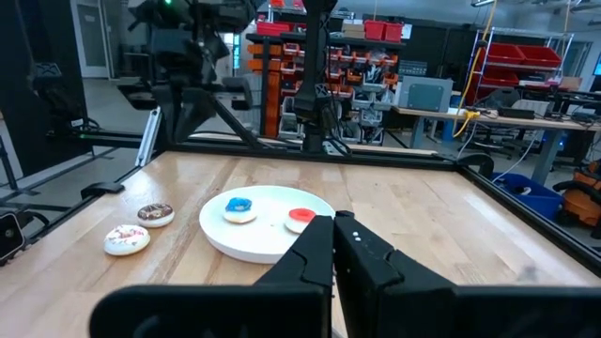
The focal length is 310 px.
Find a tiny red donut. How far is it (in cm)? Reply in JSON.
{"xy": [297, 216], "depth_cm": 44.0}
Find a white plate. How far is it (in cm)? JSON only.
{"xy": [255, 242], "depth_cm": 39.4}
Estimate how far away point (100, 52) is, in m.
3.778
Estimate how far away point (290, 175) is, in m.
0.639
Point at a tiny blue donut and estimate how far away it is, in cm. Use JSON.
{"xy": [238, 206], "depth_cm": 45.4}
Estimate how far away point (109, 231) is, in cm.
40.3
